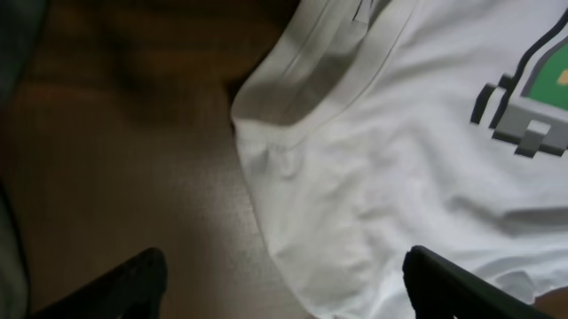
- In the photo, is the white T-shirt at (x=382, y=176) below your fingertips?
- no
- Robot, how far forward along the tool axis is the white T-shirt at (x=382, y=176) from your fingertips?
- approximately 9.1 centimetres
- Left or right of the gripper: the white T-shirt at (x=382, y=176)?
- right
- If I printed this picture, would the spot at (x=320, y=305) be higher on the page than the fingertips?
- no
